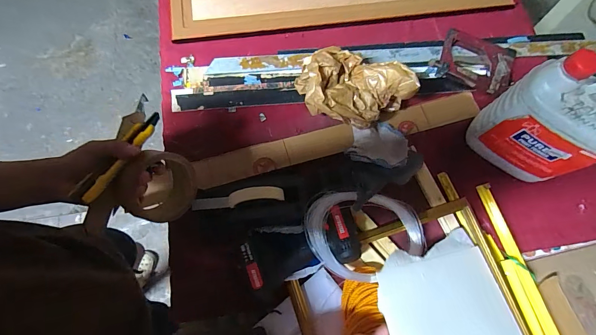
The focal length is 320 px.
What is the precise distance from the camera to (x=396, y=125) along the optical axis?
69.9cm

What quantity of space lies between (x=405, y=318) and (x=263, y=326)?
0.249m

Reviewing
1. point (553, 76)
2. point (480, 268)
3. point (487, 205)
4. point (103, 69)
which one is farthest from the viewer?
point (103, 69)

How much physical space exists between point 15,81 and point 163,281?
3.970 ft

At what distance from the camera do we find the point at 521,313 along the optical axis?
58.2 cm

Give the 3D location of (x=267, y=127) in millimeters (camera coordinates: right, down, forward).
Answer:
(-65, -86, 693)

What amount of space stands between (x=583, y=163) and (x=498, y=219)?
16.6 centimetres

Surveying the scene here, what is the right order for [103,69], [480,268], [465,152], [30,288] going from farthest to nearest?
[103,69] > [465,152] > [480,268] > [30,288]

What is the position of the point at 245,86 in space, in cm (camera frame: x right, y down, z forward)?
(-11.7, -17.9, 70.9)

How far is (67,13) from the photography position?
170.0cm

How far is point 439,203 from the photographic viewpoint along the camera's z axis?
2.098 feet

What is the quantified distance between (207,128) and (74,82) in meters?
1.279

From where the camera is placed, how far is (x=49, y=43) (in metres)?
1.628

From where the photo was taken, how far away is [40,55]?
5.136 feet

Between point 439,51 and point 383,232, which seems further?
point 439,51

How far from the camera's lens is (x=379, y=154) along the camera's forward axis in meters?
0.609

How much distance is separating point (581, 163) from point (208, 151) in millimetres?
682

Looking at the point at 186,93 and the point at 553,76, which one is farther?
the point at 186,93

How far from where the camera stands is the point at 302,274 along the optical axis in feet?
1.850

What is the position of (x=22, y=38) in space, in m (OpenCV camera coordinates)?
(-1.401, -0.655, 1.640)

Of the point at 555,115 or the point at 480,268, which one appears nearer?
the point at 555,115

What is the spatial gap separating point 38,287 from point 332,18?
0.739m

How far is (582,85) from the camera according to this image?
1.579 ft
